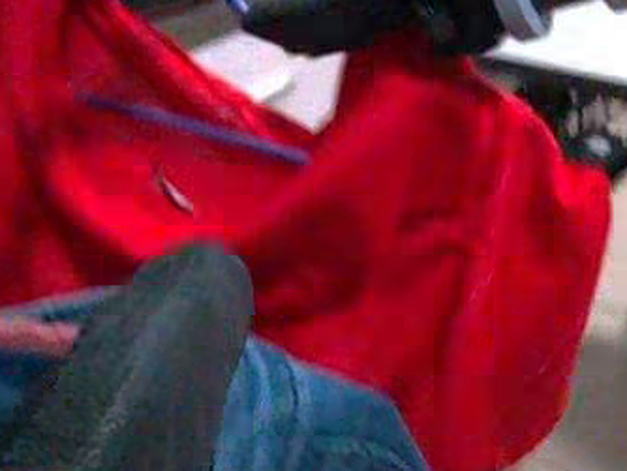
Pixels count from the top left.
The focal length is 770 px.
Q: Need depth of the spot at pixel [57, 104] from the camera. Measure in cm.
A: about 35.9 cm
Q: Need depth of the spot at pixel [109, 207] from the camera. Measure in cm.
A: about 35.4 cm
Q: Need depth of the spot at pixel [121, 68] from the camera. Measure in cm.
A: about 36.3 cm
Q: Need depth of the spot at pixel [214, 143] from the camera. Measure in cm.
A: about 35.8 cm
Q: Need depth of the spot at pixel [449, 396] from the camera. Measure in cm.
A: about 32.5 cm
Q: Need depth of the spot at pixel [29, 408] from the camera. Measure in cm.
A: about 7.0 cm
